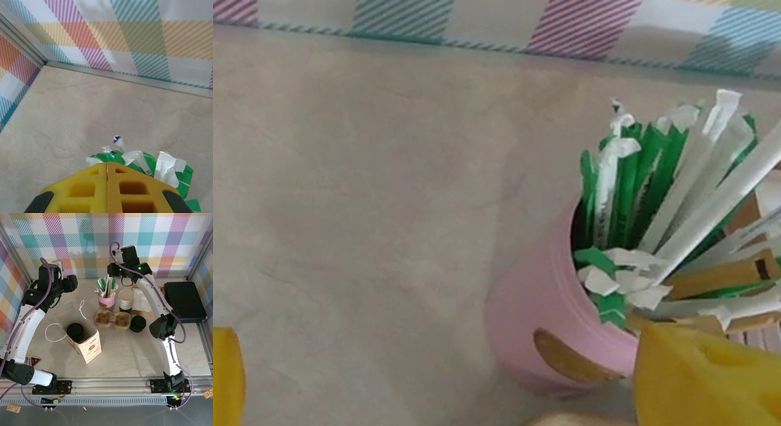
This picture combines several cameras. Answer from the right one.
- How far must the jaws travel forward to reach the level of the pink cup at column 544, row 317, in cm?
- 21.3 cm
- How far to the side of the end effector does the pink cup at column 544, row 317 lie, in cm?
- right 6.5 cm
